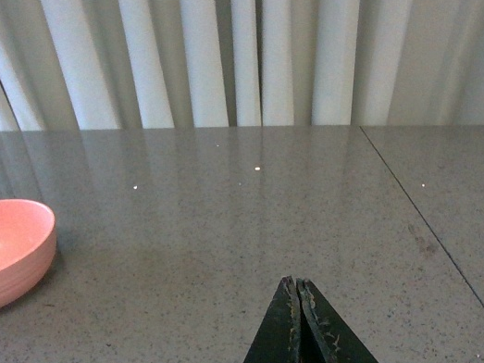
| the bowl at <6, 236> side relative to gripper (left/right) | Left. |
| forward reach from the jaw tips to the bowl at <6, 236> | 235 millimetres. |
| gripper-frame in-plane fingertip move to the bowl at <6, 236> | Left by 265 millimetres and down by 150 millimetres. |
